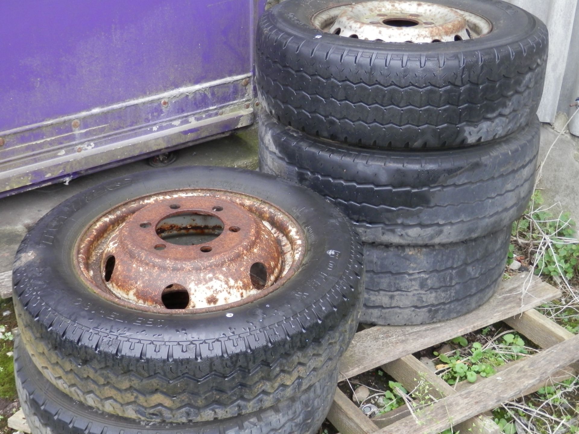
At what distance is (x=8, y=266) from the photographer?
2877mm

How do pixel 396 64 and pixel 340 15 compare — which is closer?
pixel 396 64

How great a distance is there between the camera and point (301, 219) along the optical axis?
2125 mm

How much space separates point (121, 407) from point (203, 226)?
75 centimetres

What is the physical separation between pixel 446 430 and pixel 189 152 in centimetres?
219

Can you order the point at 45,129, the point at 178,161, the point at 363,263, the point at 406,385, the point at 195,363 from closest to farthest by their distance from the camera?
1. the point at 195,363
2. the point at 363,263
3. the point at 406,385
4. the point at 45,129
5. the point at 178,161

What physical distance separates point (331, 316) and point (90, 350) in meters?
0.63

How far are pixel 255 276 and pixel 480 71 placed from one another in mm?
1019

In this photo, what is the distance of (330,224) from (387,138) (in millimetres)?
421

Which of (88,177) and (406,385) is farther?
(88,177)

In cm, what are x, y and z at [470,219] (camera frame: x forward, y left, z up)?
(242, -68, -1)

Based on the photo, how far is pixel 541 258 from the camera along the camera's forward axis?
10.8ft

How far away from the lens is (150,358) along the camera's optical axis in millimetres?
1569

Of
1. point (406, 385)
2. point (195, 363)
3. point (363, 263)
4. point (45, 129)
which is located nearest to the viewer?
point (195, 363)

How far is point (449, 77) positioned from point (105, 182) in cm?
124

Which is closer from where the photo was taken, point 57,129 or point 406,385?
point 406,385

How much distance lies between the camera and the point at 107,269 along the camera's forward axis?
2.12 meters

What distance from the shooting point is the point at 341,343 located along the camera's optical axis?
1.87 m

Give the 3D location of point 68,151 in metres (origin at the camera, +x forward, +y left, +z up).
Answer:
(3.16, 1.08, 0.32)

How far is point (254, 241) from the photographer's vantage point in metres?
1.98

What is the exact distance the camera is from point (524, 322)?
2.84 m

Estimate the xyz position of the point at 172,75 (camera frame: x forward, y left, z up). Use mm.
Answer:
(3367, 610, 735)

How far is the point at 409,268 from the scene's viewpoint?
8.28ft
